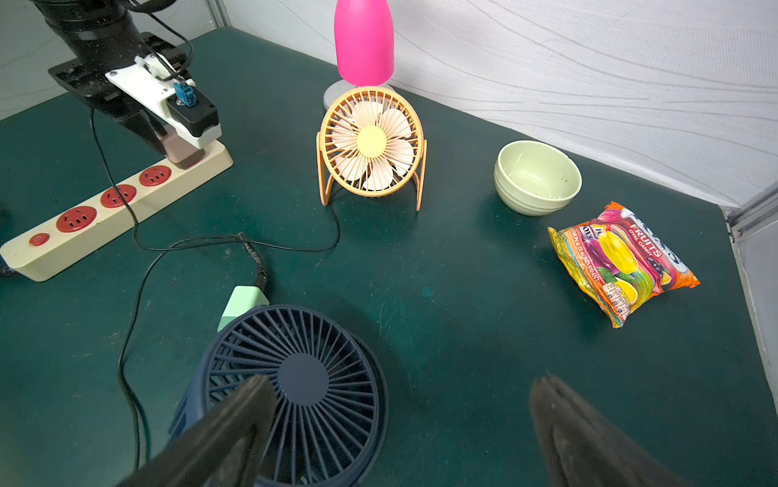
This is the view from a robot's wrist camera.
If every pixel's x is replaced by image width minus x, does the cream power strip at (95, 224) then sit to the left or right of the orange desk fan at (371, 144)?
right
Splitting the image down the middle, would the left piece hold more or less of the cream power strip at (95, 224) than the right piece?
more
